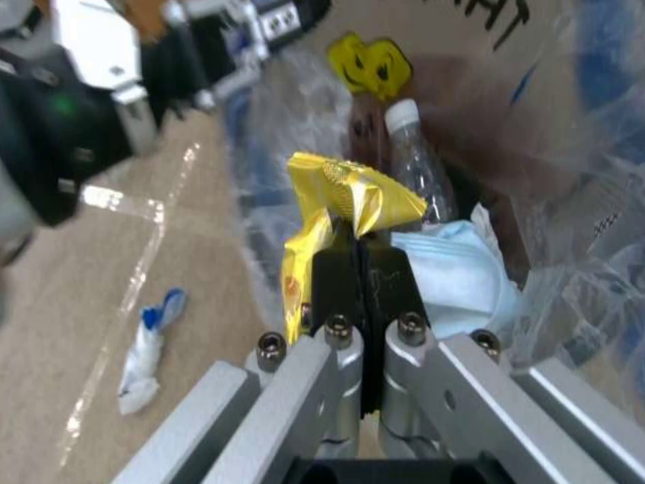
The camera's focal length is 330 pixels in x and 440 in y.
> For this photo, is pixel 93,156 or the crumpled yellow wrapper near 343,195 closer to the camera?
crumpled yellow wrapper near 343,195
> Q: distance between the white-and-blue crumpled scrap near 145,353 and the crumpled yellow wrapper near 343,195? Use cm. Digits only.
62.0
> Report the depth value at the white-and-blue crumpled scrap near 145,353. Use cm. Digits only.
62.1
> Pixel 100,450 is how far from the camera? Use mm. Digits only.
637
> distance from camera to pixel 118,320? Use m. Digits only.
0.745
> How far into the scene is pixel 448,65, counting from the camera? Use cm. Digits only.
26.2
